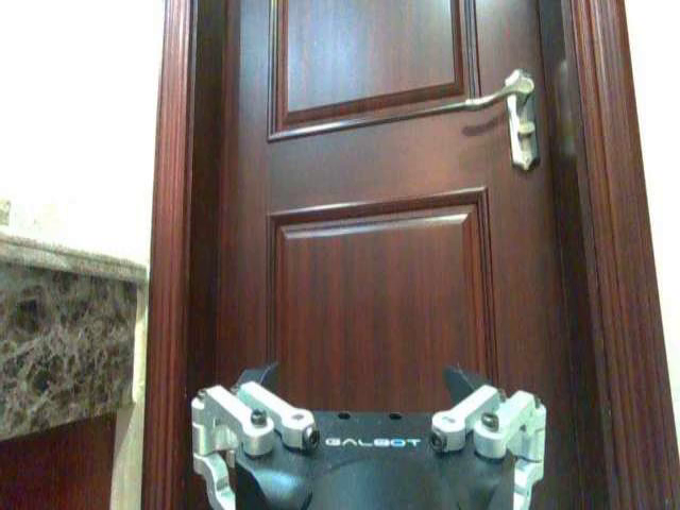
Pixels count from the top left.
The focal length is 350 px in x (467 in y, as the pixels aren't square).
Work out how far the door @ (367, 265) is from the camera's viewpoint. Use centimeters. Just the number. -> 68.7
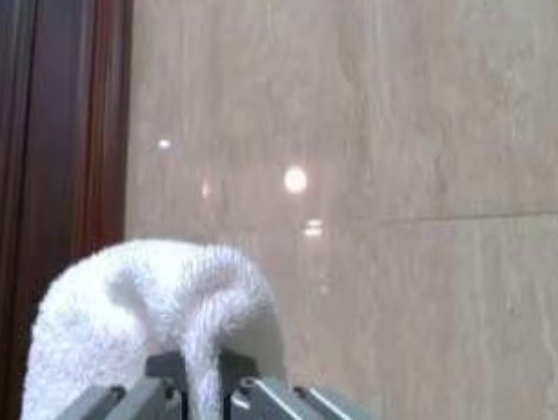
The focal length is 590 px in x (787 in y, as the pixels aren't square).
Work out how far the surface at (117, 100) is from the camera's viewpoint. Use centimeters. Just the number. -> 60.7
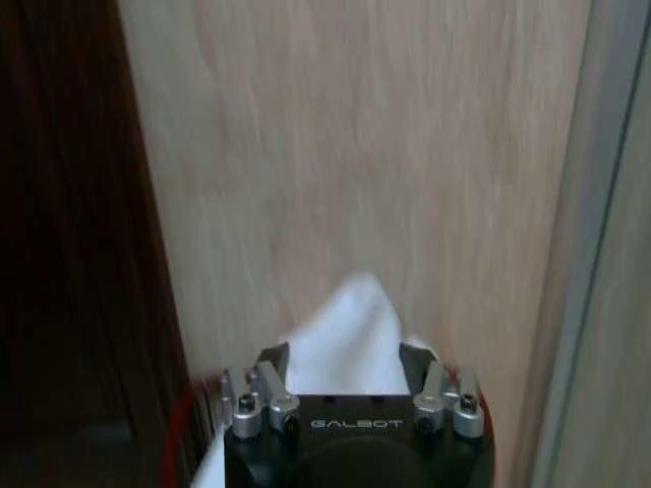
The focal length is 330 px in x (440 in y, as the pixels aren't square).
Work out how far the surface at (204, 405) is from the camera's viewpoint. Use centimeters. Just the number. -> 48.6
